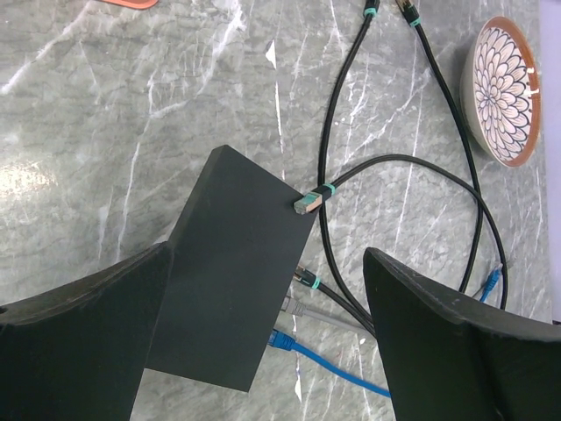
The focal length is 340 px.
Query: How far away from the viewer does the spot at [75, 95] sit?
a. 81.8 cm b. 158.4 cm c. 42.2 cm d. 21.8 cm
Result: d
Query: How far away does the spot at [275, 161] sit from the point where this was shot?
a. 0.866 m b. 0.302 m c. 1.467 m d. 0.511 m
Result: b
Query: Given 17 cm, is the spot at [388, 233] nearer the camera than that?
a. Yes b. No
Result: b
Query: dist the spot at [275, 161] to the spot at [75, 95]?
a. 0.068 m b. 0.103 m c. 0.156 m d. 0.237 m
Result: c
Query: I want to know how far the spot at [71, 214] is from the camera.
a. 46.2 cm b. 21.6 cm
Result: b
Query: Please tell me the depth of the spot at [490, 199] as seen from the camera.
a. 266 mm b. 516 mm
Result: b
